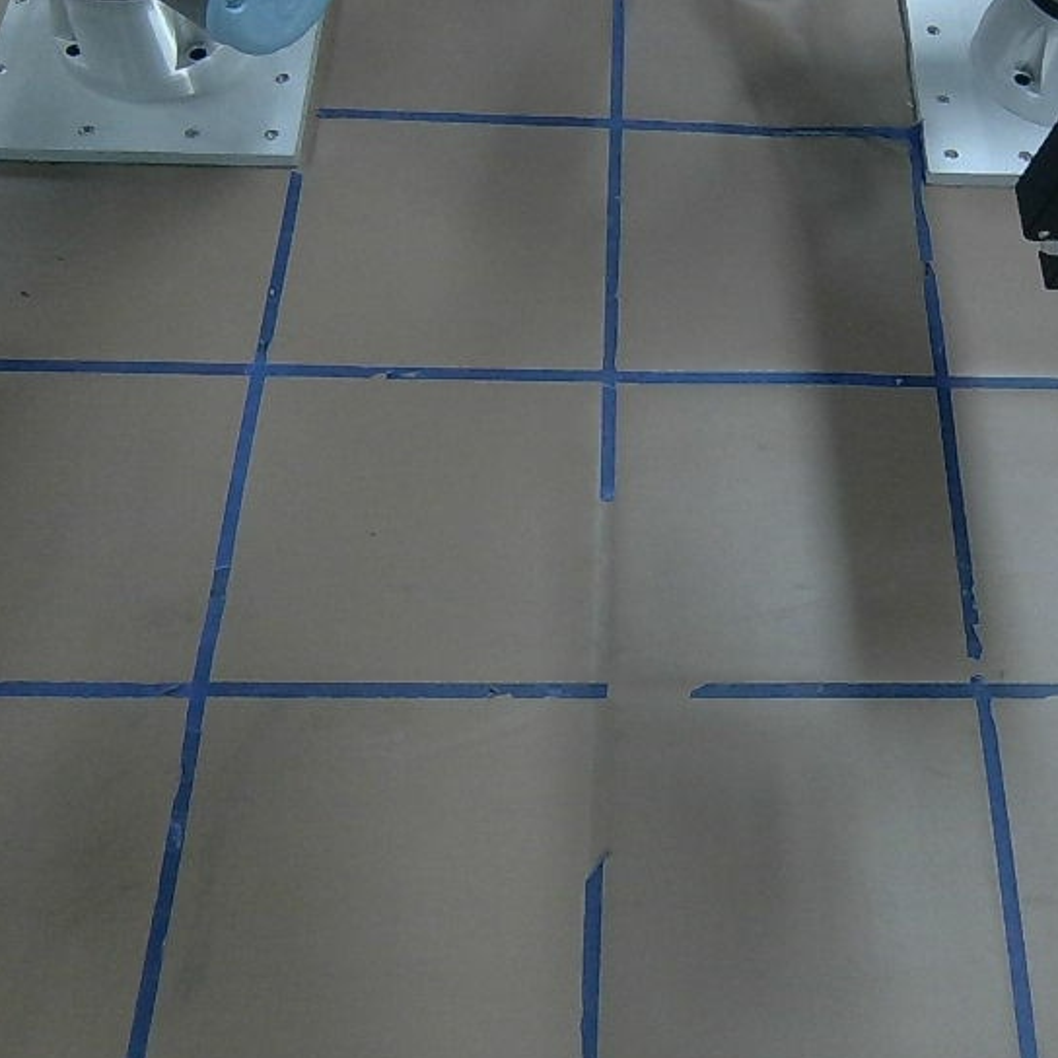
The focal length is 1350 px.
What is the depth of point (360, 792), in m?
0.815
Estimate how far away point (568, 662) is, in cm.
86.2
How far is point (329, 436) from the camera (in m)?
0.937
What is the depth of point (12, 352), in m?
0.952
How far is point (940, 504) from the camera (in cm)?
93.5
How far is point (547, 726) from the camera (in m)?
0.840
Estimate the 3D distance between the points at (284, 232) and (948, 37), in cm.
56.8
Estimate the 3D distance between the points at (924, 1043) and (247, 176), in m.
0.783
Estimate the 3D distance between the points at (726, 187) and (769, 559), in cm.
32.5
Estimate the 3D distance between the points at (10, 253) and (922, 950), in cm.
80.5
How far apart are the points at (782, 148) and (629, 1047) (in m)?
0.682
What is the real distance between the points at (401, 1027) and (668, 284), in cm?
54.0
